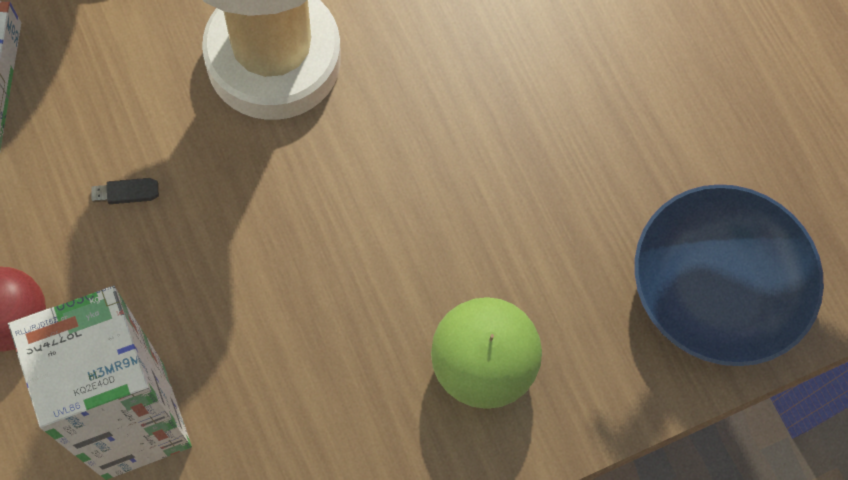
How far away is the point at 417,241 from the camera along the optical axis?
997 mm

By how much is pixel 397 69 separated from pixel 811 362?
15.80 inches

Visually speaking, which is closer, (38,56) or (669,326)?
(669,326)

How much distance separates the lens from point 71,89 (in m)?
1.028

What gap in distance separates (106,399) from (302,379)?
0.231 metres

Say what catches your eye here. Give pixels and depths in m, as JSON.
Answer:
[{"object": "bowl", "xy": [729, 275], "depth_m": 0.993}, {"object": "box", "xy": [99, 384], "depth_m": 0.749}]

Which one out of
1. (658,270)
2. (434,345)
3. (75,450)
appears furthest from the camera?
(658,270)

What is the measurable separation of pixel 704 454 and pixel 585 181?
0.836 m

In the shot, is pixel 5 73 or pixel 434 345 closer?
pixel 434 345

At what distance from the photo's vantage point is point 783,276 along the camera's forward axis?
0.987 meters

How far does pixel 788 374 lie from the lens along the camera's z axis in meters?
0.973

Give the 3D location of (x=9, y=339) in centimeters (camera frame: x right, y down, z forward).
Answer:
(-29.8, 7.2, 91.6)

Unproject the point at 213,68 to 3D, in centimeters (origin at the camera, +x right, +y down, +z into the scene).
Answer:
(-16.5, -13.5, 100.1)

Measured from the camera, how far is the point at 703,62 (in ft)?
3.475

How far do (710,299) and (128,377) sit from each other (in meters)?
0.462

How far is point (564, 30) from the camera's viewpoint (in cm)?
106.4

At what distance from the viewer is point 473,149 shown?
1.024m

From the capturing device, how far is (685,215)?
3.258 feet
